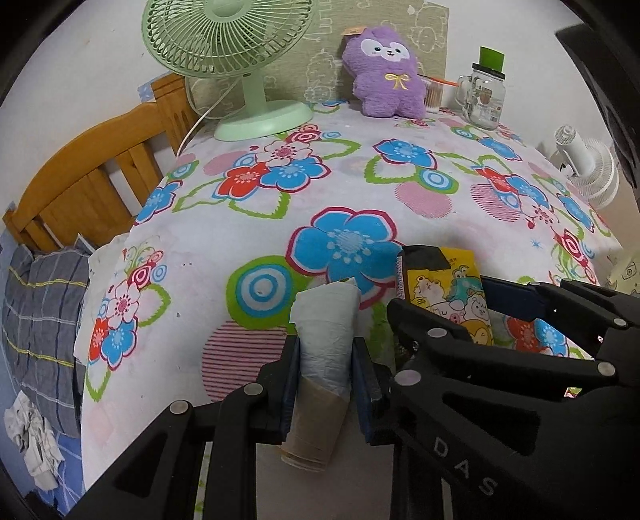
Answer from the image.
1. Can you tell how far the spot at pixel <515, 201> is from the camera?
Around 0.206m.
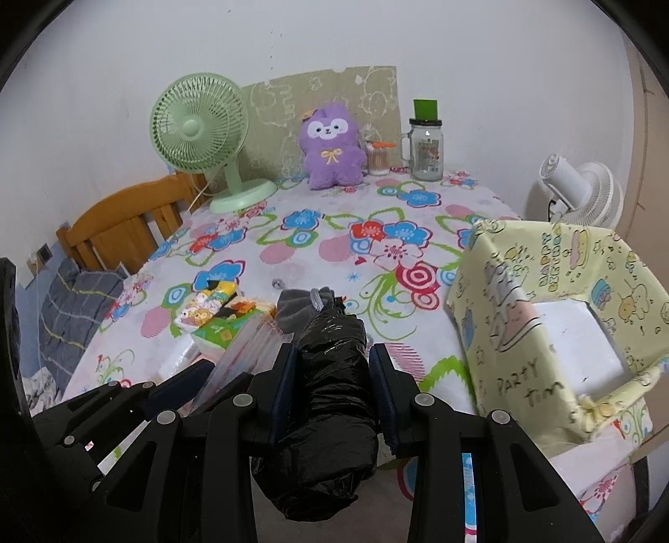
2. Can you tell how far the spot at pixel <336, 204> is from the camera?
Around 0.463m.
